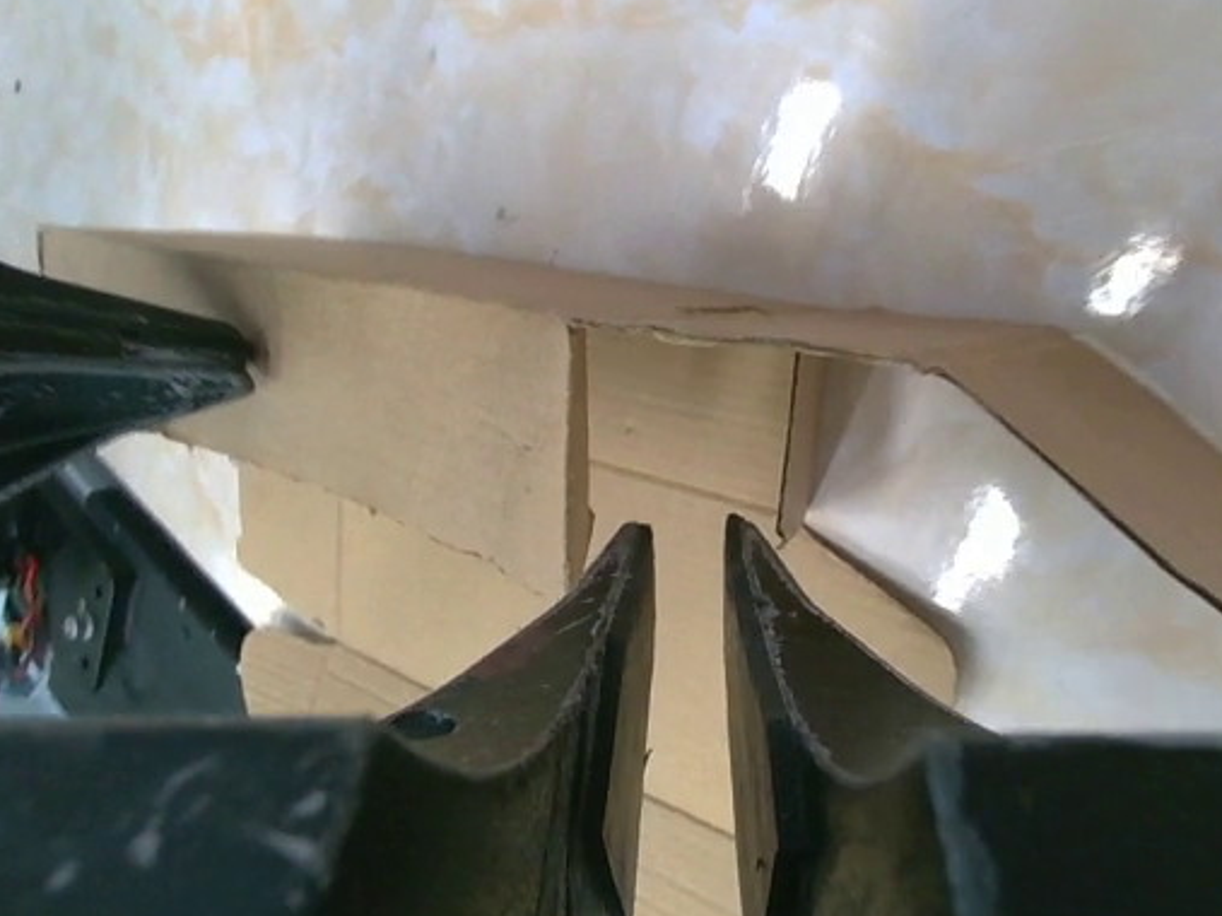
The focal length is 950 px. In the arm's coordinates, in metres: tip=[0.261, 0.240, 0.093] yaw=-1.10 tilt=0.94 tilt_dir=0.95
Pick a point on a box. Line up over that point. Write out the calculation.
Box: pixel (459, 418)
Where the gripper would land: (879, 482)
Error right in the picture ≈ -0.044 m
Error up in the picture ≈ 0.018 m
Picture right, in the arm's axes = (cos(yaw), sin(yaw)) = (cos(-1.10), sin(-1.10)) = (0.454, -0.891)
Picture up, in the arm's axes = (-sin(yaw), cos(yaw)) = (0.891, 0.454)
Move = error right * picture right + error up * picture up = -0.044 * (0.454, -0.891) + 0.018 * (0.891, 0.454) = (-0.004, 0.047) m
New position = tip + move = (0.261, 0.240) + (-0.004, 0.047) = (0.257, 0.287) m
Length of the move = sqrt((-0.004)^2 + 0.047^2) = 0.047 m
Lined up before the move (within 0.02 m)? 0.047 >= 0.02, so no
